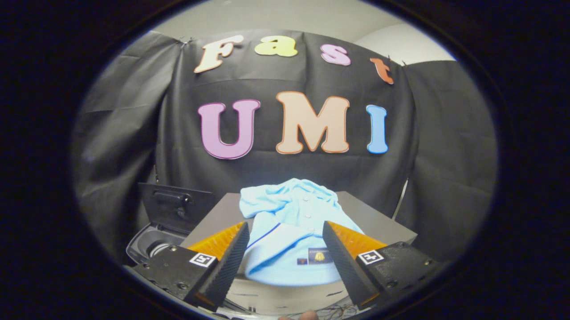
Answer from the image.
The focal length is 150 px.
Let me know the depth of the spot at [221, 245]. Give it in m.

0.090

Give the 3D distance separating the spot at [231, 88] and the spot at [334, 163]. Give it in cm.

62.9

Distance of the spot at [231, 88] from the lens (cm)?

54.4

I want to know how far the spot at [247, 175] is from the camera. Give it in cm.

64.9

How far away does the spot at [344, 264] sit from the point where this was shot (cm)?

7.3

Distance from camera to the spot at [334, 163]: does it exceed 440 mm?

yes

